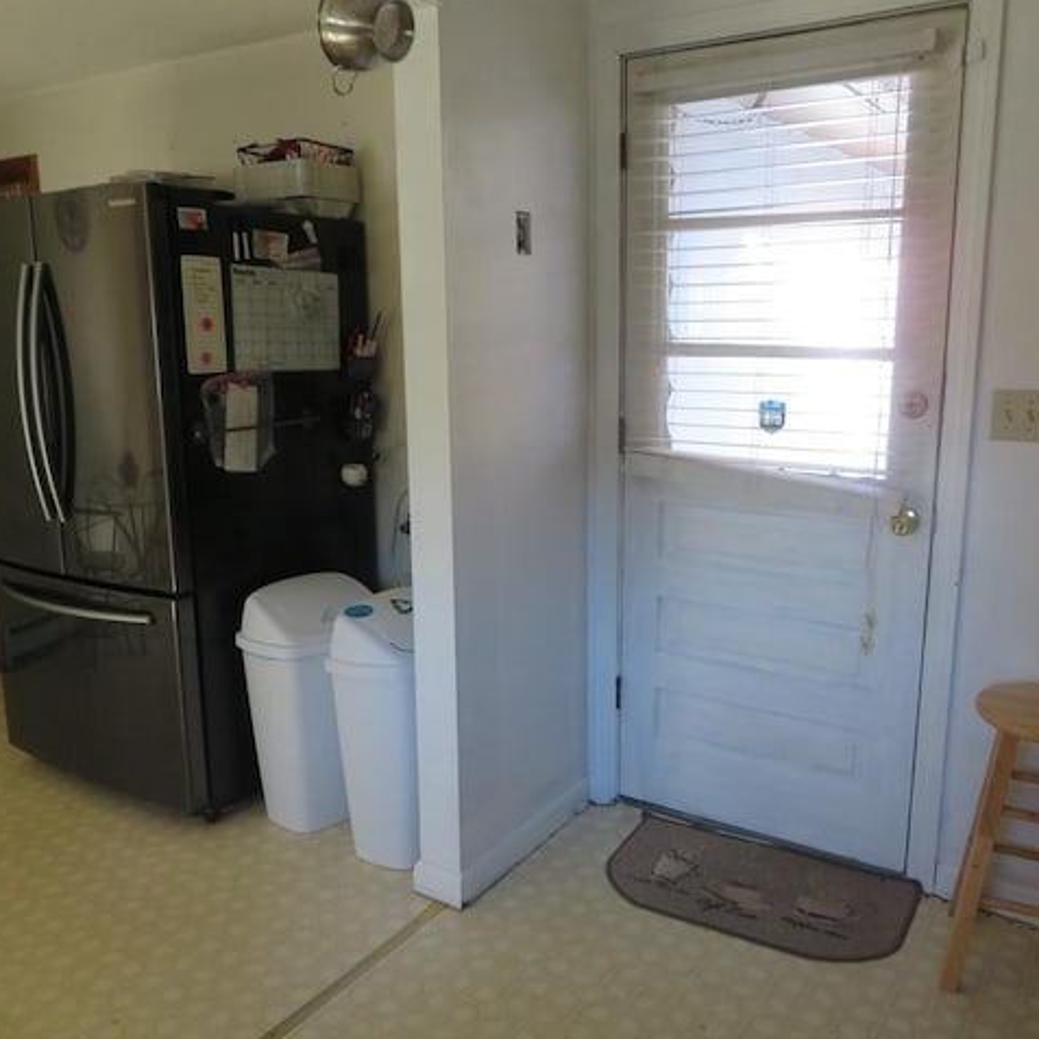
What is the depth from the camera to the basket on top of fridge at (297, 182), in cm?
279.3
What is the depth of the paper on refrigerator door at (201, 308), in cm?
249.6
